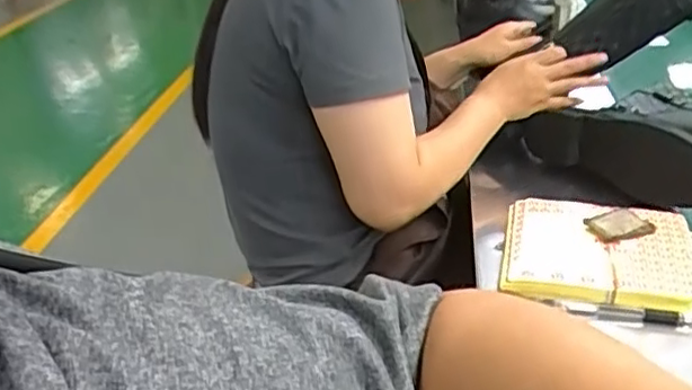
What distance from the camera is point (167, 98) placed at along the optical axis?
274.6cm

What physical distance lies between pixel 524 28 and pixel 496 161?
24.1 cm

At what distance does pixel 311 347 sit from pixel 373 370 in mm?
24

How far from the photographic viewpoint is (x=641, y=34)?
37.10 inches

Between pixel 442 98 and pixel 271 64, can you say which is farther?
pixel 442 98

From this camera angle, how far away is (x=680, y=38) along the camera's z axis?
7.329ft

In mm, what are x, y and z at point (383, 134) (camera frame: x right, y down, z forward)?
(41, -66, 765)

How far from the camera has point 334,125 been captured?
734 mm

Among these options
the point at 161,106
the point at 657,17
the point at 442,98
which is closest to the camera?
the point at 657,17

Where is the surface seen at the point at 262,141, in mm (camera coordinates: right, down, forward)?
(-95, -60, 794)

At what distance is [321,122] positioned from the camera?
2.398 ft

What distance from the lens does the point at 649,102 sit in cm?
115.3

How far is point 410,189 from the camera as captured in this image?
800 millimetres

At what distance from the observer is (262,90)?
71.9cm

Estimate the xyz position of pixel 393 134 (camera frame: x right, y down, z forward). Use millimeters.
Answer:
(53, -66, 773)

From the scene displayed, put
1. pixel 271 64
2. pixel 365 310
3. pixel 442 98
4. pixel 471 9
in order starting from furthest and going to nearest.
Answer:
pixel 471 9
pixel 442 98
pixel 271 64
pixel 365 310

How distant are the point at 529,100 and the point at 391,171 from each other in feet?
0.923

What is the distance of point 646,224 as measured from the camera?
761mm

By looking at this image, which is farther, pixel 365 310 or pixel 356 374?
pixel 365 310

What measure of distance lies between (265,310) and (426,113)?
725 millimetres

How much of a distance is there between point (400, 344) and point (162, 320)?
90 mm

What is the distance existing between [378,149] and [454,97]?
0.311 meters

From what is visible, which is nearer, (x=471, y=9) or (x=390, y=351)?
(x=390, y=351)
